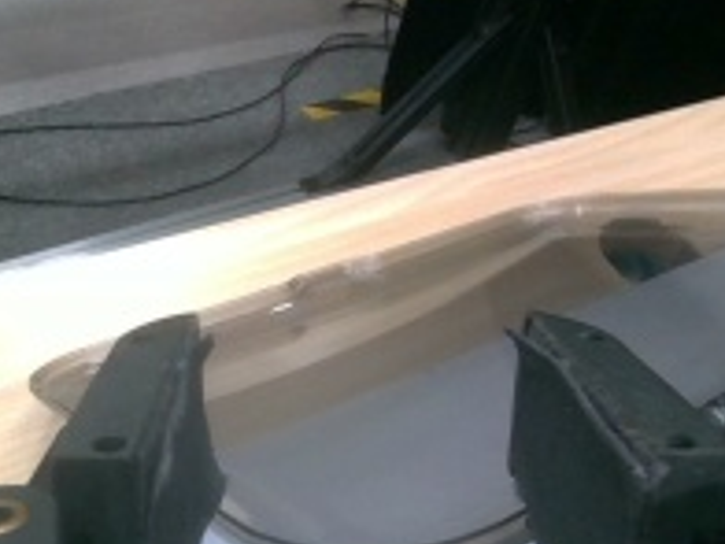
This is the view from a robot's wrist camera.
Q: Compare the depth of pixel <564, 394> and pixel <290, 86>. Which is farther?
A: pixel <290, 86>
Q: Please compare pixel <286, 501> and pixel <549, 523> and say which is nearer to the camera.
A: pixel <549, 523>
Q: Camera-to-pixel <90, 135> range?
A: 1388 mm
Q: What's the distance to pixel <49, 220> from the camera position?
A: 1214 mm
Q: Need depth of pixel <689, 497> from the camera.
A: 72 mm
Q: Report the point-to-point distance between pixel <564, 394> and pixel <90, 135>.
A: 1416 mm
